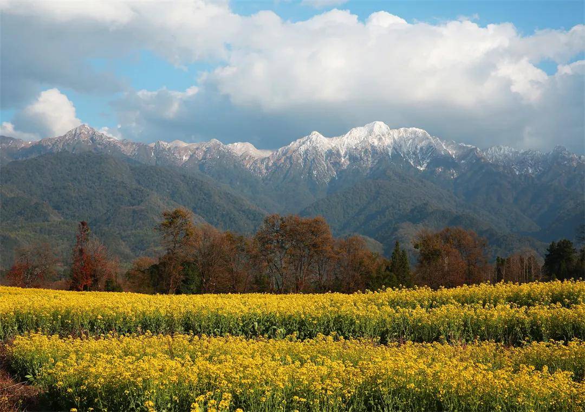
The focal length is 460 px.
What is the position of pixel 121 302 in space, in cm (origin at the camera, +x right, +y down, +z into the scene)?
(-702, 396, 1870)

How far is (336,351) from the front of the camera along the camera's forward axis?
1090cm

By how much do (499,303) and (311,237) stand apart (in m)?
41.9

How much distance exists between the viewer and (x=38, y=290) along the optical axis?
33469 mm

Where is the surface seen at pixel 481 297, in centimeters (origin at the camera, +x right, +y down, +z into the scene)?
(790, 381, 1906)

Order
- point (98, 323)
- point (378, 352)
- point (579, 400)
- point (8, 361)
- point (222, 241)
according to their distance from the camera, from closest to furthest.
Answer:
point (579, 400) < point (378, 352) < point (8, 361) < point (98, 323) < point (222, 241)

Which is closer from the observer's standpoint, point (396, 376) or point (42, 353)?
point (396, 376)

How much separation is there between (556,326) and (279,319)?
898cm

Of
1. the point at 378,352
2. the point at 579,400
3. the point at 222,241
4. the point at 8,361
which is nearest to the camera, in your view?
the point at 579,400

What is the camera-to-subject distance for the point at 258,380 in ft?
26.1

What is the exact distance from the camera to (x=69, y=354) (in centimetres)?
1141

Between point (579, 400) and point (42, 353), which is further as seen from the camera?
point (42, 353)

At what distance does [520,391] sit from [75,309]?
15175 millimetres

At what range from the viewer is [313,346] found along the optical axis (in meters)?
11.6

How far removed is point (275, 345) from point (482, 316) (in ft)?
24.7

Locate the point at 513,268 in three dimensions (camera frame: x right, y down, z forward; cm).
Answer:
(3695, 1047, 7650)

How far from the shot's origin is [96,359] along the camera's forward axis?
10078 millimetres

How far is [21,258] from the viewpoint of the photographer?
248 feet

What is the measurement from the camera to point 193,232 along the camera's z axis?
55875 mm

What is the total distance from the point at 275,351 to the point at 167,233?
46598 millimetres

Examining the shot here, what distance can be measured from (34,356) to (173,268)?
46632 mm

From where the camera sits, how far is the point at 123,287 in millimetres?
75188

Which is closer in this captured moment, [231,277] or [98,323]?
[98,323]
